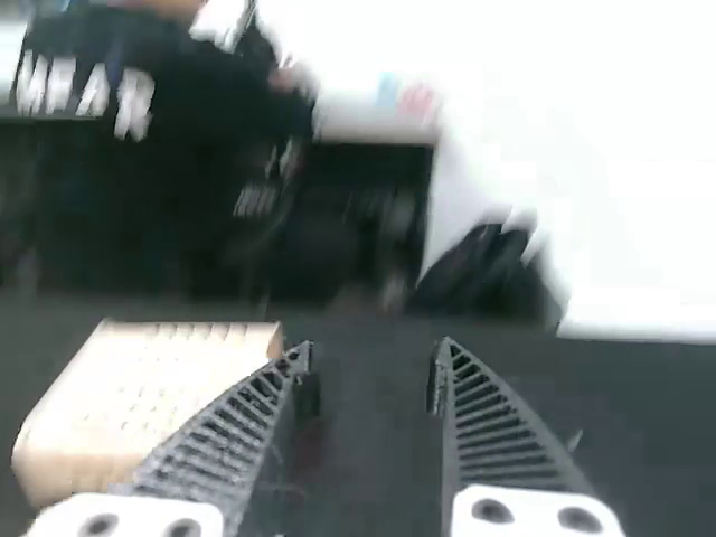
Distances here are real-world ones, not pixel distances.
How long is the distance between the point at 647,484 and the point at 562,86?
88.1 centimetres

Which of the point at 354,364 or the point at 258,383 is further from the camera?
the point at 354,364

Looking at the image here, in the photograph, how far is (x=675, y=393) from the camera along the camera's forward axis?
1.458 ft

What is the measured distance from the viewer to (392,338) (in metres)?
0.505

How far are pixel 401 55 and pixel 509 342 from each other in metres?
0.874

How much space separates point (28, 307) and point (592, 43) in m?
1.056

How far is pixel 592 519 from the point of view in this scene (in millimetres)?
77

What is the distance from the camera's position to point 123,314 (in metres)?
0.534

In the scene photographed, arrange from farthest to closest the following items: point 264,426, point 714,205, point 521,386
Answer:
point 714,205 > point 521,386 > point 264,426

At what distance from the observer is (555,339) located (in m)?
0.502

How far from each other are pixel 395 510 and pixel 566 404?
0.588 ft

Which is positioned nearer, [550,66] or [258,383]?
[258,383]

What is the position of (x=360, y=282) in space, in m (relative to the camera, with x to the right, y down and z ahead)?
(0.021, 0.047, 1.129)

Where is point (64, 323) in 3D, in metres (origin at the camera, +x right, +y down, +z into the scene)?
(-0.295, 0.064, 0.524)

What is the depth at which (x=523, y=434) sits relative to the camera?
95 mm

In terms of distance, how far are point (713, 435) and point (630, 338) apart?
115mm

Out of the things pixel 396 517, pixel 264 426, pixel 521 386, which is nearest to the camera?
pixel 264 426

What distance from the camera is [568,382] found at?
1.500ft

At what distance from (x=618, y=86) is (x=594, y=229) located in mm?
282

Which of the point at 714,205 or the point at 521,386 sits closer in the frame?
the point at 521,386

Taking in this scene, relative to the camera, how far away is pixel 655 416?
1.392 feet

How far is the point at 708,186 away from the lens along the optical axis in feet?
2.989

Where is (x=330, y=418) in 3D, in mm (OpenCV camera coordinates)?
(-18, 132, 426)
